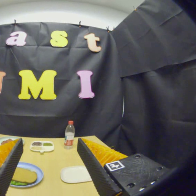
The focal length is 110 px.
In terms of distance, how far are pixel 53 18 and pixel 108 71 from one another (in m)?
1.025

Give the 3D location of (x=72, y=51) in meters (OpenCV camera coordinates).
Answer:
(-0.233, -0.553, 1.037)

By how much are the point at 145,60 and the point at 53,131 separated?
3.731 feet

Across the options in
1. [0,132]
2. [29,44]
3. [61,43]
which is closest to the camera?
[0,132]

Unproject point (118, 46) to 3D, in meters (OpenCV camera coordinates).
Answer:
(0.305, -0.667, 1.170)

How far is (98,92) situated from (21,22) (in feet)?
4.429

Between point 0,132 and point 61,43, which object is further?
point 61,43

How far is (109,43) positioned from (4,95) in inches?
51.72

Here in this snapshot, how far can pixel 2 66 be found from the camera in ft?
2.327

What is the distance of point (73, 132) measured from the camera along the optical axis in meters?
0.662

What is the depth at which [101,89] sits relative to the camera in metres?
1.157

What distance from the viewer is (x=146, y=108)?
937mm

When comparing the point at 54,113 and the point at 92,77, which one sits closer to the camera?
the point at 54,113

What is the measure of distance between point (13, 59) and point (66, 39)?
2.053 feet

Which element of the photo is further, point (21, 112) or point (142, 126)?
point (142, 126)

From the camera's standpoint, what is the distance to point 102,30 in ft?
3.889

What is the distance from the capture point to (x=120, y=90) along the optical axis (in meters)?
1.193

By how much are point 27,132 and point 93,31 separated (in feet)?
4.913

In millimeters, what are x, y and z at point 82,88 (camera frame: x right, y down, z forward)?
(-151, -104, 1063)

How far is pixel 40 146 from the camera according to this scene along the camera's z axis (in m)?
0.597

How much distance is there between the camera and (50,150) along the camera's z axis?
0.580 metres

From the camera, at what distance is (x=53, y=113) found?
3.062ft

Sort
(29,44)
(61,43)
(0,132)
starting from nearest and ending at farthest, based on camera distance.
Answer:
(0,132), (29,44), (61,43)
